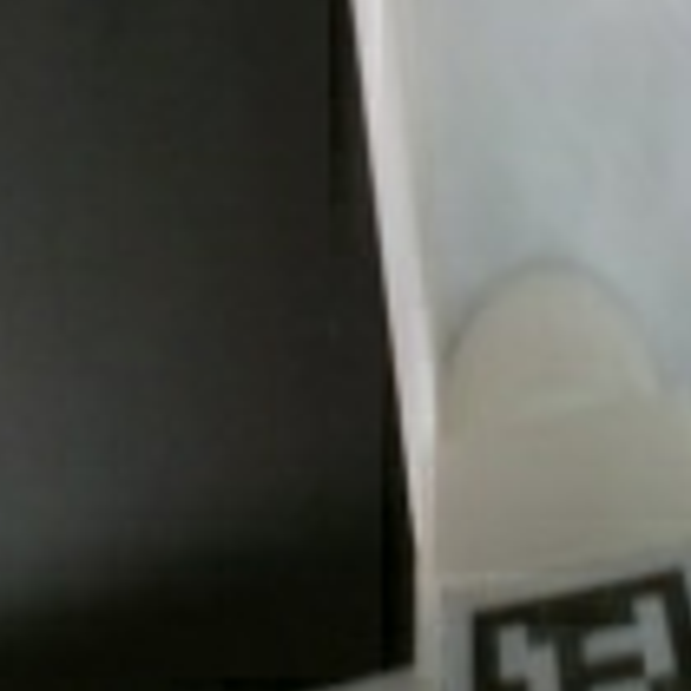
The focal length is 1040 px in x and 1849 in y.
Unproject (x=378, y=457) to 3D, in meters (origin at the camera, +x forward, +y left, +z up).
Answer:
(0.148, -0.005, -0.009)

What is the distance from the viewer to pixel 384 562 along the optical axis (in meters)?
0.151

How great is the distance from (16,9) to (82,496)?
0.038 m

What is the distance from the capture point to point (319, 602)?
15.3cm

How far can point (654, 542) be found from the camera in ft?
0.324

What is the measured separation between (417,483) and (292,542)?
38 mm

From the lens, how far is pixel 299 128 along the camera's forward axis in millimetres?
140

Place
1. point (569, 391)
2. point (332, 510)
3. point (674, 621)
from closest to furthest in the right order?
point (674, 621) → point (569, 391) → point (332, 510)

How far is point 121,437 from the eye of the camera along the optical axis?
0.495 feet

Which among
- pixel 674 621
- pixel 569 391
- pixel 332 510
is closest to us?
pixel 674 621

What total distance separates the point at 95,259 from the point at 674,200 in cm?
7.8

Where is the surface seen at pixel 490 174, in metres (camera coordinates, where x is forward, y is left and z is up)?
(0.137, -0.019, 0.013)

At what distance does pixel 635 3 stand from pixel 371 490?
2.07 inches

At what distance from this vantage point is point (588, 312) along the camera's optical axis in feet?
0.443

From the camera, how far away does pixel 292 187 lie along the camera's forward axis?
0.464ft

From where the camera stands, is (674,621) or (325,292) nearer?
(674,621)

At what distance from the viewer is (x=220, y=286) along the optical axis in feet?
0.476

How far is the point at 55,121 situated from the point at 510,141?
5.9 cm

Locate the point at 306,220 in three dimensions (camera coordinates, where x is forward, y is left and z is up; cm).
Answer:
(14.2, 0.5, 0.9)

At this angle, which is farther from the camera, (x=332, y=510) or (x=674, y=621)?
(x=332, y=510)

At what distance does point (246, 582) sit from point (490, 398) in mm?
44

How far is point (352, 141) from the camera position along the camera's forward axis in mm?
140

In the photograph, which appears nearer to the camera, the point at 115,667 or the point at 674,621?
the point at 674,621
